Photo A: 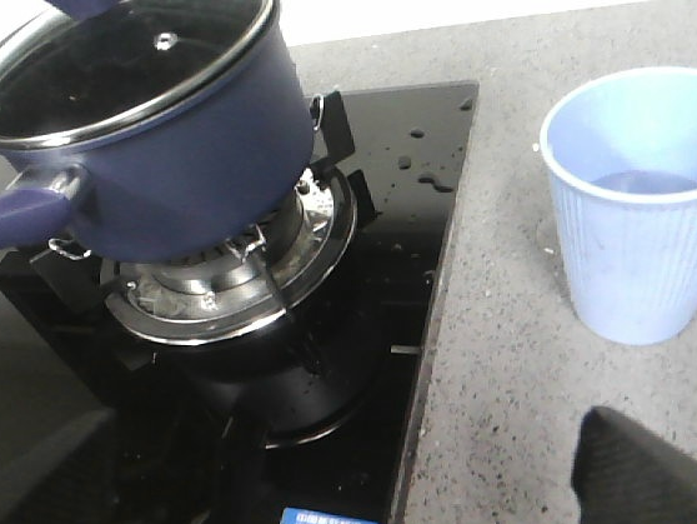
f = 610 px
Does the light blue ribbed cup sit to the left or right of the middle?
right

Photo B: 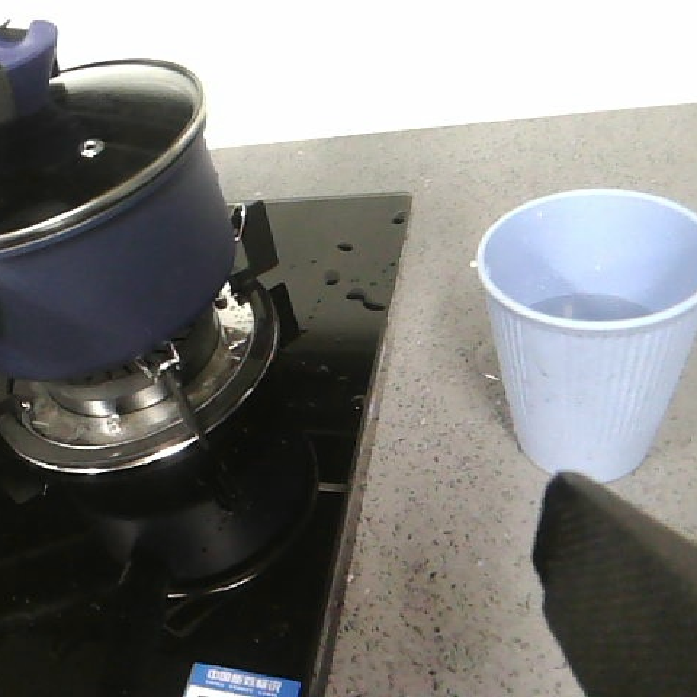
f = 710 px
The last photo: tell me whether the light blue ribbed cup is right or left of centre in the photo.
right

